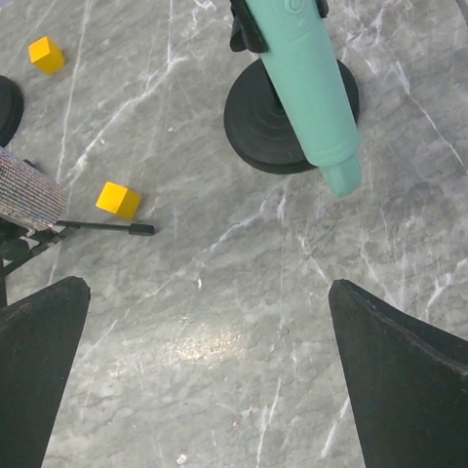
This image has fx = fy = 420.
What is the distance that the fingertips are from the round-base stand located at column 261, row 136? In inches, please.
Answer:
9.0 in
